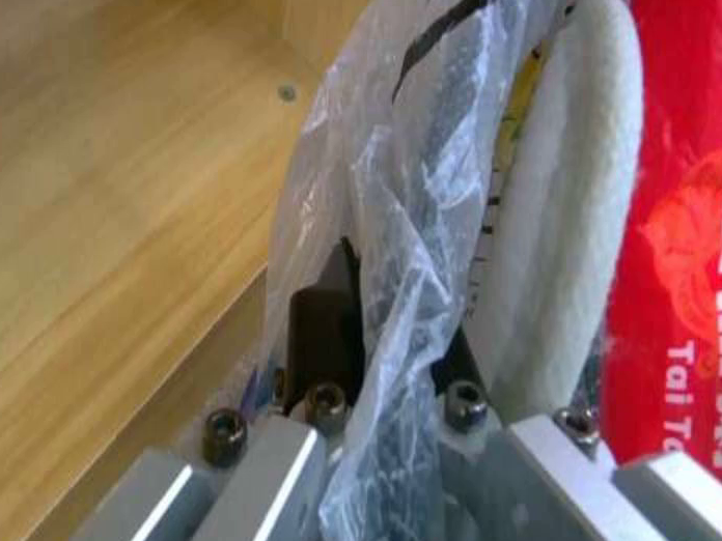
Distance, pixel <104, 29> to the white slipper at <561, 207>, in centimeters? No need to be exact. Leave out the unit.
37
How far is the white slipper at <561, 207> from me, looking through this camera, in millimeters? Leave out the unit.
105
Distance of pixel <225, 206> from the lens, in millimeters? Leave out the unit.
331
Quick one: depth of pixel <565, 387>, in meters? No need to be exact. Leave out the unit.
0.11
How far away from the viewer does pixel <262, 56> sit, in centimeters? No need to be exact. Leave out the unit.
40
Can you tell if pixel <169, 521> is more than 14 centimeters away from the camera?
Nope
